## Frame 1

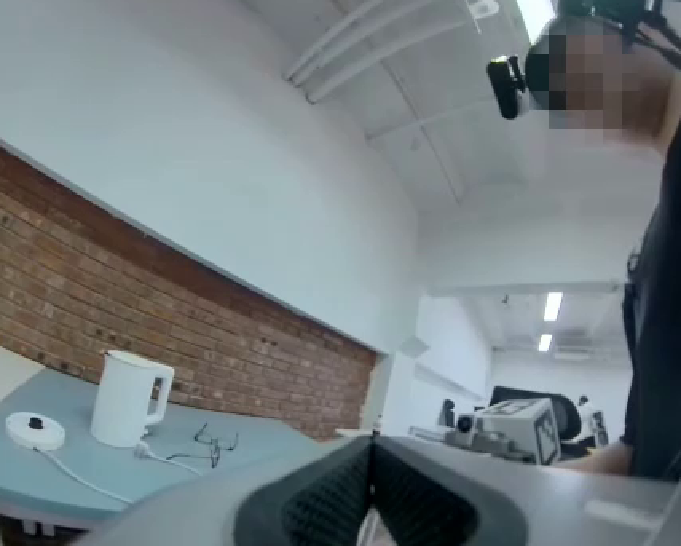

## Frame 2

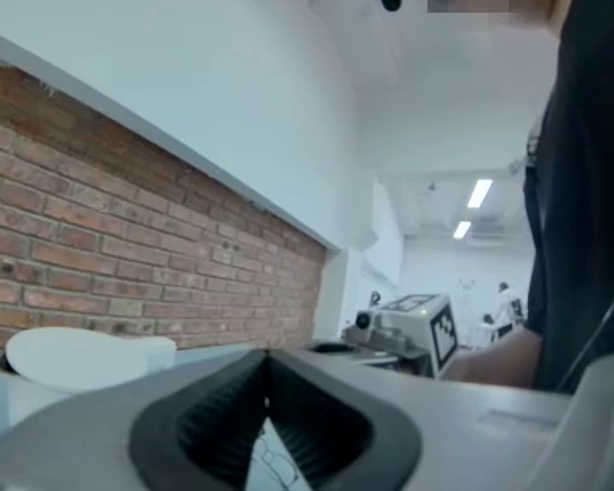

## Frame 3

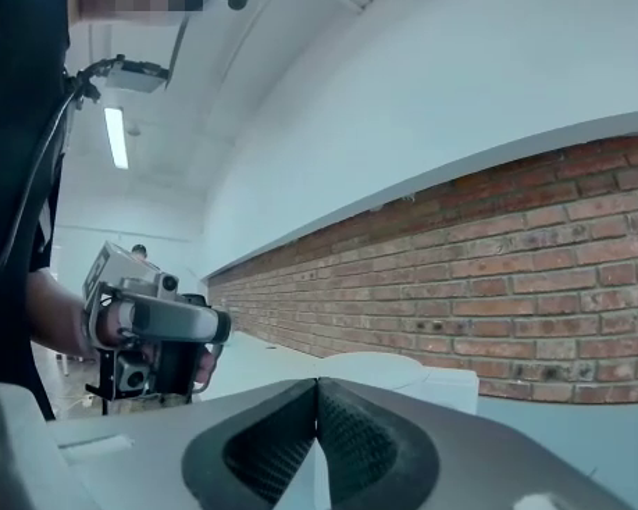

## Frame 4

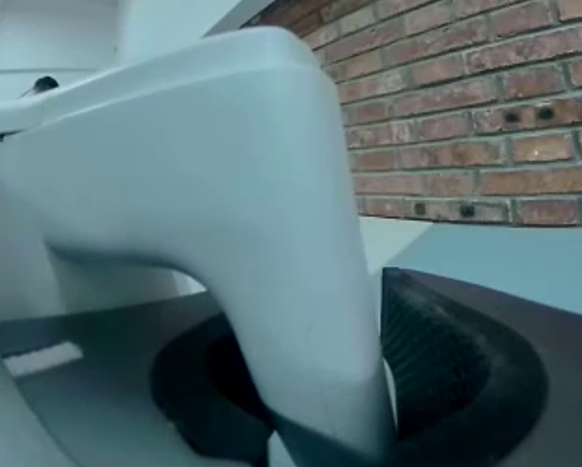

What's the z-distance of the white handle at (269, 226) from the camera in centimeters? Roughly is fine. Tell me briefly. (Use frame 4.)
Its depth is about 6 cm.
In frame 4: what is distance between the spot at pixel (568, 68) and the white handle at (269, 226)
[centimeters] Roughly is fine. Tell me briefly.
Estimated: 53 cm.
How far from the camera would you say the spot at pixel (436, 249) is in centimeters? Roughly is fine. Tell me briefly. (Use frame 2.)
The camera is 628 cm from the spot at pixel (436, 249).
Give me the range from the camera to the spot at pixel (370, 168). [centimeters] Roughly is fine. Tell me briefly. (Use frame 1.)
Roughly 203 cm from the viewpoint.
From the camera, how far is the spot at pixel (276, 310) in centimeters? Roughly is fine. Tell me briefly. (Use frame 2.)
About 136 cm.
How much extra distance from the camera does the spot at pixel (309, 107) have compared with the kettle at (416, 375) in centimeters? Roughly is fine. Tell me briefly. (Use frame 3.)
Estimated 96 cm.
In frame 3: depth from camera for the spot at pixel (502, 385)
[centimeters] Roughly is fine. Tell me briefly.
It's 40 cm away.
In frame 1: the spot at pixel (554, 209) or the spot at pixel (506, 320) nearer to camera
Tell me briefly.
the spot at pixel (554, 209)
